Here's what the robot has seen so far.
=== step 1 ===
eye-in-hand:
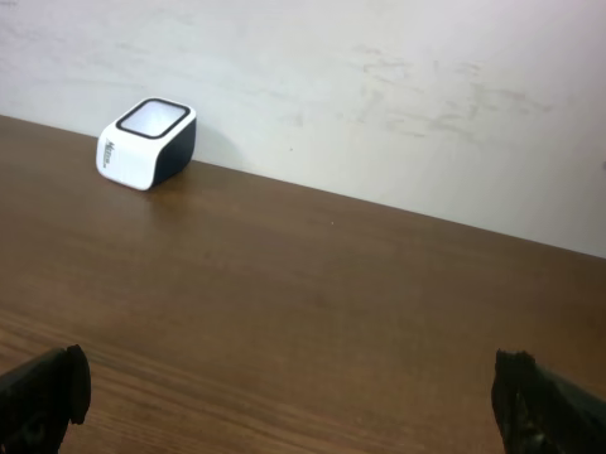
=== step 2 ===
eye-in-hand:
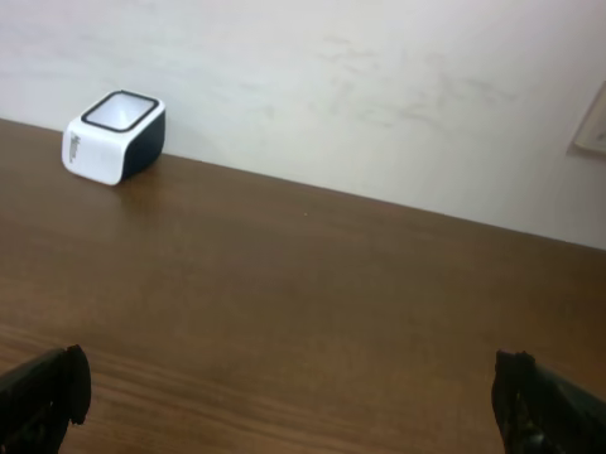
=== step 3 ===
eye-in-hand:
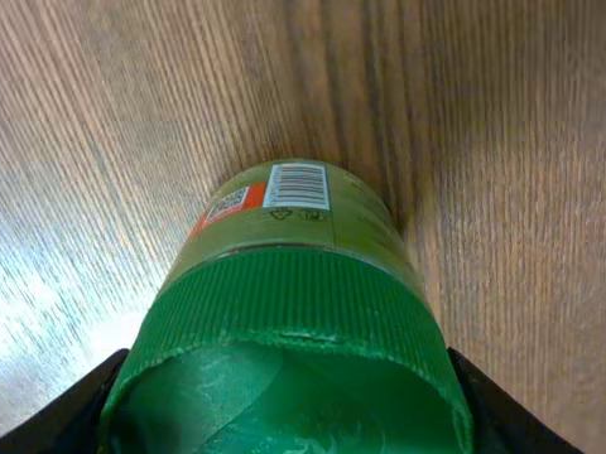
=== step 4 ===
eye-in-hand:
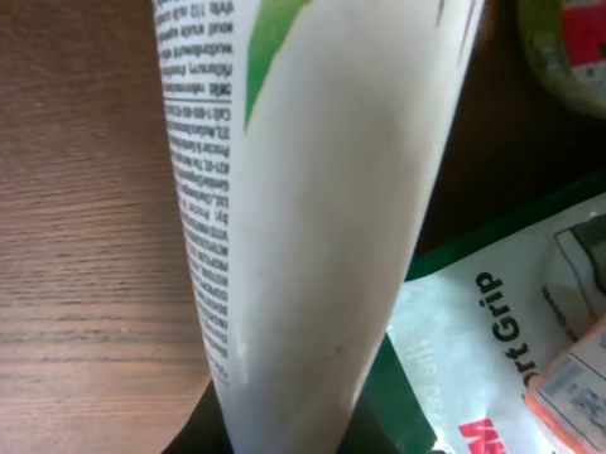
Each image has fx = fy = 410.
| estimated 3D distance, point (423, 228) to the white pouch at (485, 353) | 45 mm |
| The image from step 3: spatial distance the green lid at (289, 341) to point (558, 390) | 172 mm |
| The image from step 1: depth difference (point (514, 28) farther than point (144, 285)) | 150 mm |
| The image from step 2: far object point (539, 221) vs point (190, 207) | point (539, 221) |
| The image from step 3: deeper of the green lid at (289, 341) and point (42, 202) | point (42, 202) |
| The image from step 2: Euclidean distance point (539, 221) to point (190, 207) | 522 mm |
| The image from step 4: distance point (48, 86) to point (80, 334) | 93 mm |
